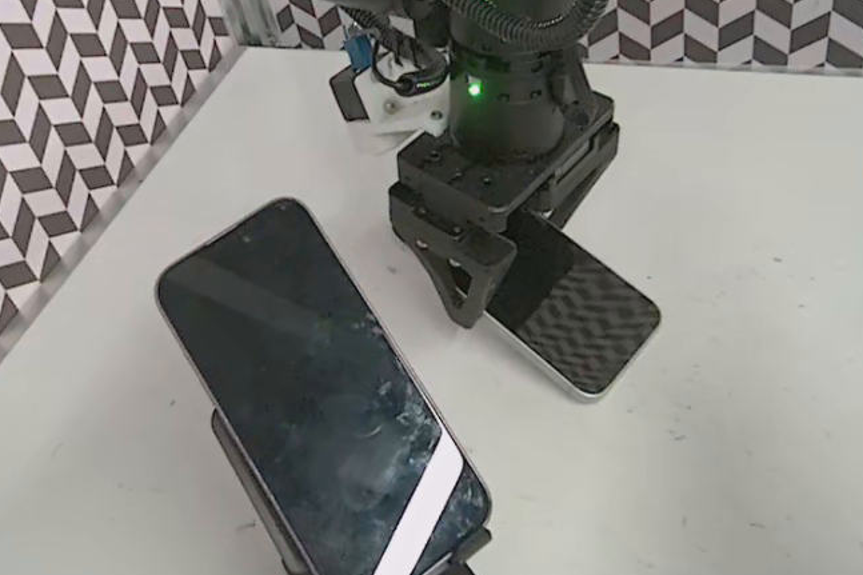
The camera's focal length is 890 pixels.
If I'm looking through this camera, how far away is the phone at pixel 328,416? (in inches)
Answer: From the viewpoint of this photo, the phone at pixel 328,416 is 13.5 inches away.
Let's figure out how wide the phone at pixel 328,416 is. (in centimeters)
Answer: The physical width of the phone at pixel 328,416 comes out to 7.0 centimeters.
